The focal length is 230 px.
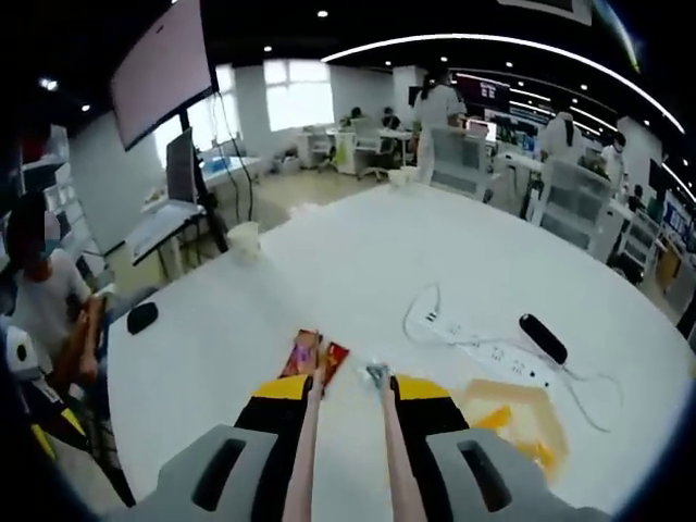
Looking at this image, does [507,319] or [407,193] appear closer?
[507,319]

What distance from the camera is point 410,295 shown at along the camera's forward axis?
0.40m

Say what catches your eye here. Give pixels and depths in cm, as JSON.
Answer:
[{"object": "white table", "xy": [359, 272], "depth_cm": 45.7}, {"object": "shallow container", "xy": [520, 421], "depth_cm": 18.3}, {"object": "red packet", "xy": [314, 357], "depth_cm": 28.0}]

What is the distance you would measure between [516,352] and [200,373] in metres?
0.50

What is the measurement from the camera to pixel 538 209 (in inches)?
39.87

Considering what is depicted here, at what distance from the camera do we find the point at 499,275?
1.380 ft

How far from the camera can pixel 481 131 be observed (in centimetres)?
187.7

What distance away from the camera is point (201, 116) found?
287.0 cm

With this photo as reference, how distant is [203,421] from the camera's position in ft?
0.72

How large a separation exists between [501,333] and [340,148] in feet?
12.71

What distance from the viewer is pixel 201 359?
303 mm

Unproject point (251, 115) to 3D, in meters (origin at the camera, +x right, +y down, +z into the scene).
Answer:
(-1.960, -3.023, 3.484)

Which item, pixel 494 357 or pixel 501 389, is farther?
pixel 494 357

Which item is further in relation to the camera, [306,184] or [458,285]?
[306,184]

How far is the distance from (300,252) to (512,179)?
2319 mm

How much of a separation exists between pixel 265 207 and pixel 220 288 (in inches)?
107.37

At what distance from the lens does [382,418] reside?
0.774ft

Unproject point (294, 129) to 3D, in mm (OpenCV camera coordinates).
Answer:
(-1222, -2977, 4166)
